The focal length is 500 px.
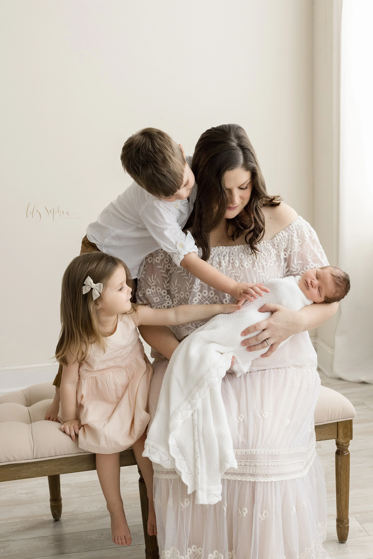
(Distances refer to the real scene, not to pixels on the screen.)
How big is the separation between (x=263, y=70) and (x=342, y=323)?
169 cm

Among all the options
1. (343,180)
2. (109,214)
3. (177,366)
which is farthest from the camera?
(343,180)

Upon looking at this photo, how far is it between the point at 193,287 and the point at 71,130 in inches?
71.4

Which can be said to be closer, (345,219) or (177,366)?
(177,366)

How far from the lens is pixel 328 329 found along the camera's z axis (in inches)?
131

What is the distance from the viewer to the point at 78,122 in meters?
3.06

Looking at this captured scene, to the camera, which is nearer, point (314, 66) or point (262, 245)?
point (262, 245)

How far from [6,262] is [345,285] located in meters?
2.24

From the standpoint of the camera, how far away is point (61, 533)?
1900 millimetres

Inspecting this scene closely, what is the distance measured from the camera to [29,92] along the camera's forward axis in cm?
298

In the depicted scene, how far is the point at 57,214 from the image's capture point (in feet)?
10.2

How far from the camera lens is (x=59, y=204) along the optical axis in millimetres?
3111

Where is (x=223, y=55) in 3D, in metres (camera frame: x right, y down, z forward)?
(0.23, -1.41, 3.13)

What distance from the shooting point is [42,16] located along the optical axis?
2.91 m

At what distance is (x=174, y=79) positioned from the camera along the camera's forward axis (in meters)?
3.11

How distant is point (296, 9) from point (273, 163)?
37.5 inches

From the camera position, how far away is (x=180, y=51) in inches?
121

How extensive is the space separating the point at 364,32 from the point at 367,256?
4.20 ft

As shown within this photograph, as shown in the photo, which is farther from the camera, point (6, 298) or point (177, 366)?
point (6, 298)

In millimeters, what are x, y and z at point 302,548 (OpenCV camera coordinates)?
(326, 756, 1396)

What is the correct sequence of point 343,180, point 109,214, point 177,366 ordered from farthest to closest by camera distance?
point 343,180 → point 109,214 → point 177,366

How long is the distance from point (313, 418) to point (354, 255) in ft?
5.68

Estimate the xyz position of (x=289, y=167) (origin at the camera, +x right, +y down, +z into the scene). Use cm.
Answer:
(69, -75, 334)
